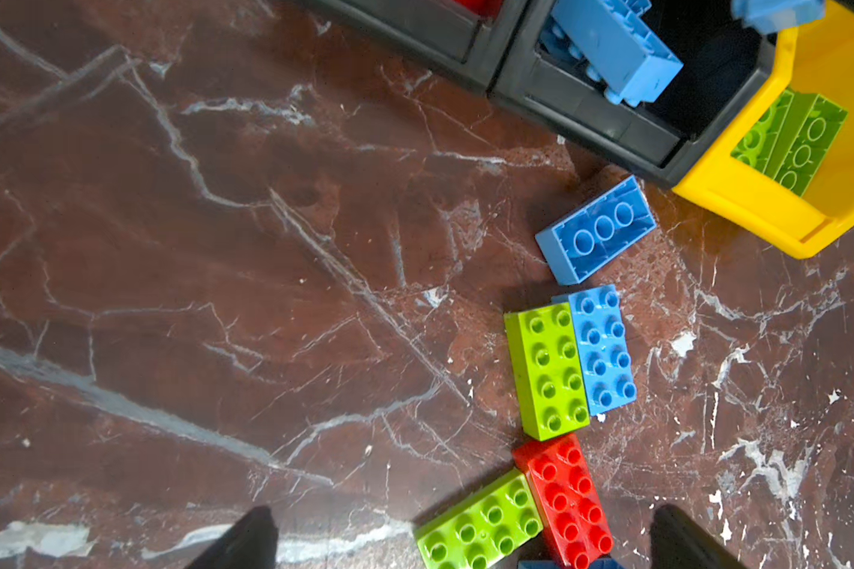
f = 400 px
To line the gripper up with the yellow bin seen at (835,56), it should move 0.247 m right and 0.103 m up.
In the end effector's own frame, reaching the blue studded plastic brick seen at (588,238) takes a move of 0.069 m right, 0.016 m up and 0.152 m forward.
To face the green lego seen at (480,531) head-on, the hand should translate 0.009 m right and 0.103 m down.
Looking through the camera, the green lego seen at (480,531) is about 0.206 m away.
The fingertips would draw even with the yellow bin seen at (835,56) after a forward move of 0.244 m.
